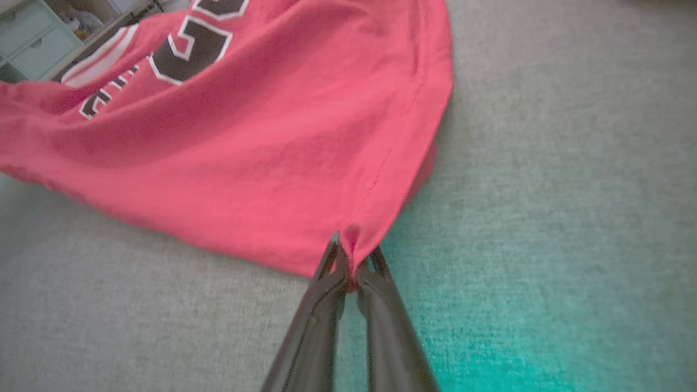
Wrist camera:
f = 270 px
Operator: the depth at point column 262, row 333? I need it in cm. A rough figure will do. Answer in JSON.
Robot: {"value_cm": 10}
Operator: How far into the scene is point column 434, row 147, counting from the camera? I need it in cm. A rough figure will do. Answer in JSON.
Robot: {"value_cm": 11}
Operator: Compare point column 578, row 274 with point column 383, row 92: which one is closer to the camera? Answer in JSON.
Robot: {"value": "point column 578, row 274"}
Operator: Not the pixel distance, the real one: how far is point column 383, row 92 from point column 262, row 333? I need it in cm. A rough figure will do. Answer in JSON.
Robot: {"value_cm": 12}
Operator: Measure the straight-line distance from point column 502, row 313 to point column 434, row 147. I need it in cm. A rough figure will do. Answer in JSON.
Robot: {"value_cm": 7}
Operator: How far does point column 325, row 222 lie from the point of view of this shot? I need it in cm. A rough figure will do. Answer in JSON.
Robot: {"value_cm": 11}
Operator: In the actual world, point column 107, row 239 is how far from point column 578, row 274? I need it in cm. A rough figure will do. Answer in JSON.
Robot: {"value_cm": 20}
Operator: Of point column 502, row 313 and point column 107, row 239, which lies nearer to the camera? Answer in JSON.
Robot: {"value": "point column 502, row 313"}
